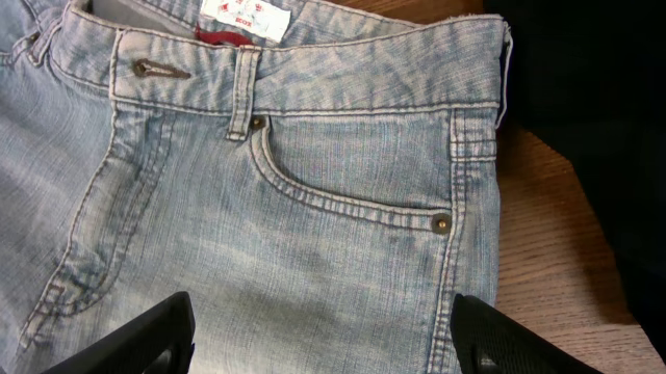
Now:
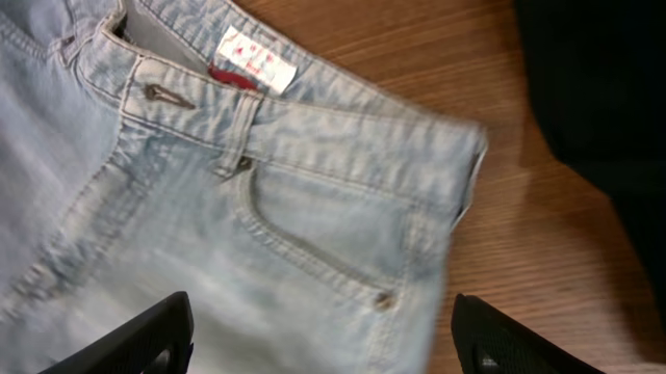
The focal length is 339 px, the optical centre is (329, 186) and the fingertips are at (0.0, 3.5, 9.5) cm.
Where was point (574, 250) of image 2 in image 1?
[538, 219]
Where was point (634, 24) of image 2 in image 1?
out of view
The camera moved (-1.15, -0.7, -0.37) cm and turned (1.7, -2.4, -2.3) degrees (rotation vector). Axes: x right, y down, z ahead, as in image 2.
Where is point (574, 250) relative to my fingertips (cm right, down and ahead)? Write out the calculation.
Match in image 1: (538, 219)
Lens distortion: small, but there's too little parallax to triangulate reliably
Depth by eye ≈ 17.5 cm
Right of the camera ≈ 12.8 cm
Down from the camera ≈ 3.4 cm
Offset = (right, down, depth) - fingertips = (12.8, 3.4, 17.5) - (0.0, 3.5, 9.5) = (12.8, -0.1, 8.0) cm
Is that point where the fingertips would close? no
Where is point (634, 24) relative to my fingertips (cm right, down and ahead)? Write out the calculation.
Match in image 1: out of view, so can't triangulate
Depth by eye ≈ 13.6 cm
Right of the camera ≈ 12.4 cm
Down from the camera ≈ -6.6 cm
Offset = (right, down, depth) - fingertips = (12.4, -6.6, 13.6) - (0.0, 3.5, 9.5) = (12.4, -10.1, 4.1) cm
Is that point where the fingertips would close? no
